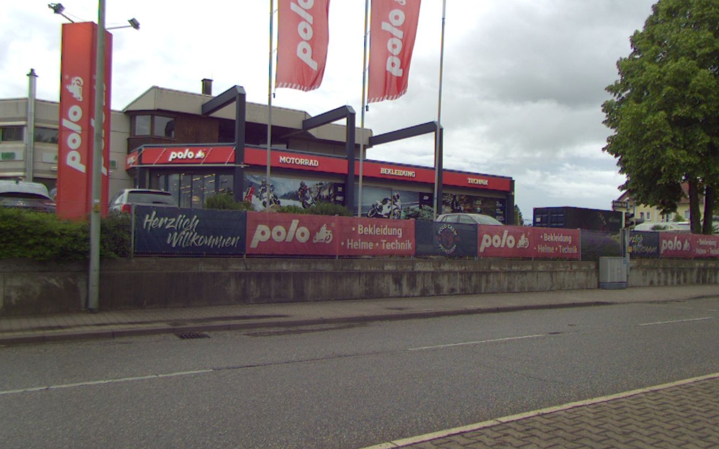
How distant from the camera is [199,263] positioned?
12110mm

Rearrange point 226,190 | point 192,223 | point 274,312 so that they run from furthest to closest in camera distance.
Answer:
point 226,190, point 192,223, point 274,312

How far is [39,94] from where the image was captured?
31.2 m

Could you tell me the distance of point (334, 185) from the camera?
3410cm

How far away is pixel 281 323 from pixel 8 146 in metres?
27.9

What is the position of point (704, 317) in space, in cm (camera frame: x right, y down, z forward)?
(706, 185, 1208)

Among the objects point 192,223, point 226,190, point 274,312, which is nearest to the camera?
point 274,312

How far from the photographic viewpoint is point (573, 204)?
3642 cm

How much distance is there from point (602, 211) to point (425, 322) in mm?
31291

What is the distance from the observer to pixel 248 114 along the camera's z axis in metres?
36.4

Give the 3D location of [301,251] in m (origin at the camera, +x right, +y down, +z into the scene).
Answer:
(-1.48, 0.67, 14.24)

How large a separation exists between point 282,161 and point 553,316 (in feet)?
72.1

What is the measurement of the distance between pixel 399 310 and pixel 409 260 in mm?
3266

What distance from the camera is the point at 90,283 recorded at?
34.4 feet

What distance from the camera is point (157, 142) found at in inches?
1204

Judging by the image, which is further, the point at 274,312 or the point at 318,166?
the point at 318,166

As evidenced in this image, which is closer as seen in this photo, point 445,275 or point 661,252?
point 445,275

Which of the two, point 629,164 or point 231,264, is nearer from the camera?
point 231,264

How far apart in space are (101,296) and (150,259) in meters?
1.20

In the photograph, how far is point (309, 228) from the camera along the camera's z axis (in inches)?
545

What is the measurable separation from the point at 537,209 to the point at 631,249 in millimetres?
15605

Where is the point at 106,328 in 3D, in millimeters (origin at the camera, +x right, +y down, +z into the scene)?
(-4090, 1618, 8861)

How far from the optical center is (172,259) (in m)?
11.8
